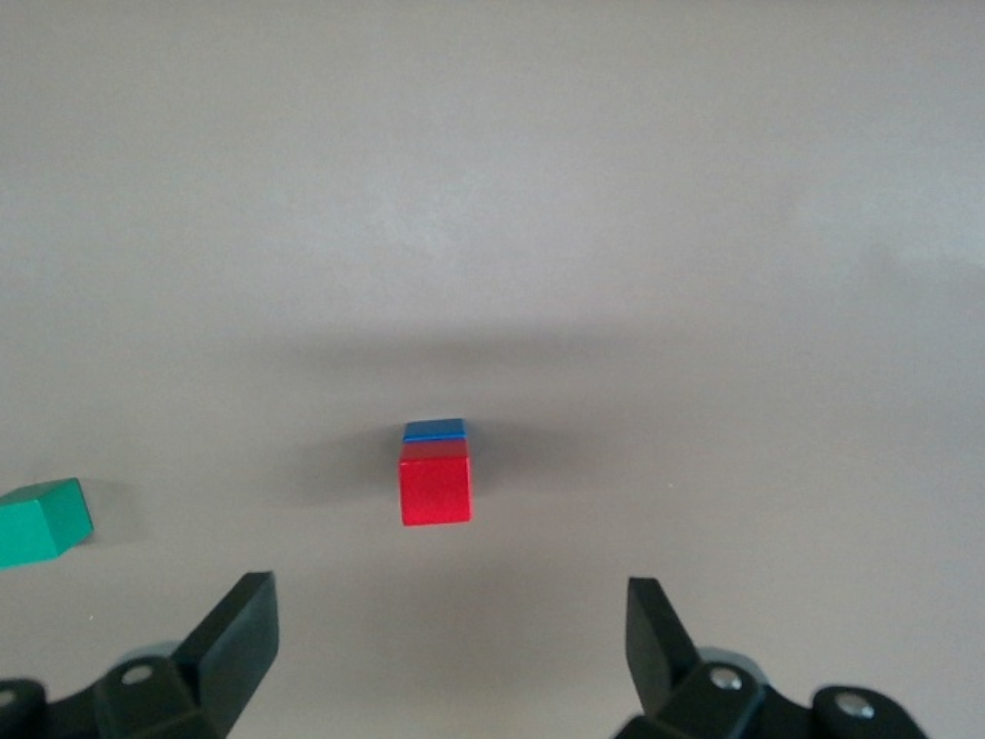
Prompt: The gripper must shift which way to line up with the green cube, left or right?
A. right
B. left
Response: B

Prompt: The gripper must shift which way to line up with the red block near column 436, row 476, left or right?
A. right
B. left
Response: B

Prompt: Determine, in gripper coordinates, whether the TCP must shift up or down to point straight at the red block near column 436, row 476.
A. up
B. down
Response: B

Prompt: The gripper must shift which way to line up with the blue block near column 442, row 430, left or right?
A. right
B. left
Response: B

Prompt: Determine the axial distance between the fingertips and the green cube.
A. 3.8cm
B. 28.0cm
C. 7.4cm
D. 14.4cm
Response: B

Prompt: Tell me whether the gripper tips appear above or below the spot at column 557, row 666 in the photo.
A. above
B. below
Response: A

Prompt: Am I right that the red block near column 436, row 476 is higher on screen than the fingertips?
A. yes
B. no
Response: A

